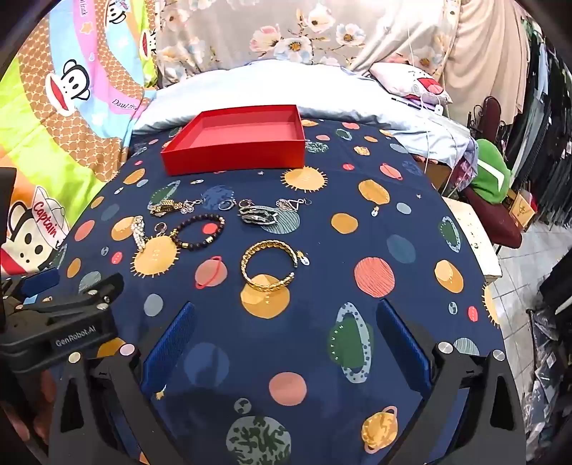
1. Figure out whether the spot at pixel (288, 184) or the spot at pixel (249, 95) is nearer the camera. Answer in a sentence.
Out of the spot at pixel (249, 95) and the spot at pixel (288, 184), closest to the camera is the spot at pixel (288, 184).
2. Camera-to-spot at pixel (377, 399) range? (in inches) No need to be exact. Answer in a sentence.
From the look of it, the spot at pixel (377, 399) is 5in from the camera.
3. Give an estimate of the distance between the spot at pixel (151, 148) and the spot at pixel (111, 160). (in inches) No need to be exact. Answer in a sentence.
A string stretched from the spot at pixel (151, 148) to the spot at pixel (111, 160) would measure 5in.
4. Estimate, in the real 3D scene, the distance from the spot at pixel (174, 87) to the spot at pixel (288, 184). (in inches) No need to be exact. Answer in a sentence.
The segment joining the spot at pixel (174, 87) and the spot at pixel (288, 184) has a length of 39in.
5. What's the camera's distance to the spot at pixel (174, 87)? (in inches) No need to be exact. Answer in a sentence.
The spot at pixel (174, 87) lies at roughly 31in from the camera.
